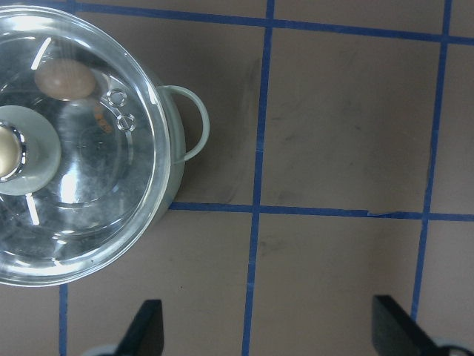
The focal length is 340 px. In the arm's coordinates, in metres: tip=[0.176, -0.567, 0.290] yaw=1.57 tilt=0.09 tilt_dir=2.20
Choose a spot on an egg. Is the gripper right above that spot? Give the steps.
Egg: at (64, 79)
Where the gripper would land: (233, 213)
Error right in the image ≈ -0.170 m
Error up in the image ≈ 0.152 m
Image right, in the arm's axes = (cos(yaw), sin(yaw)) = (cos(1.57), sin(1.57)) = (0.001, 1.000)
Image up, in the arm's axes = (-sin(yaw), cos(yaw)) = (-1.000, 0.001)
Move = error right * image right + error up * image up = -0.170 * (0.001, 1.000) + 0.152 * (-1.000, 0.001) = (-0.152, -0.170) m
Target = tip + move = (0.176, -0.567) + (-0.152, -0.170) = (0.024, -0.737) m
Distance to move = sqrt((-0.152)^2 + (-0.170)^2) = 0.228 m
Lined up (within 0.02 m)? 0.228 >= 0.02, so no
